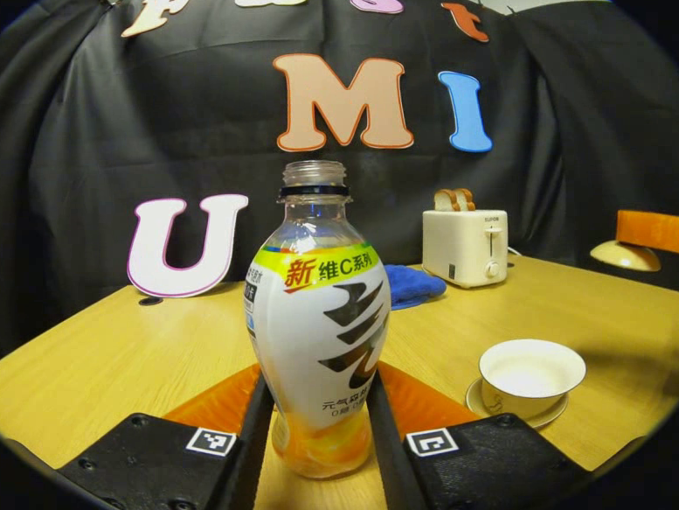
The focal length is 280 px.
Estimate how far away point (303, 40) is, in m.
0.595
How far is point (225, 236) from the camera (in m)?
0.611
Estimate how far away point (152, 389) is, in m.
0.204
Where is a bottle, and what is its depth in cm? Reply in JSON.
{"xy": [316, 282], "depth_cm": 8.9}
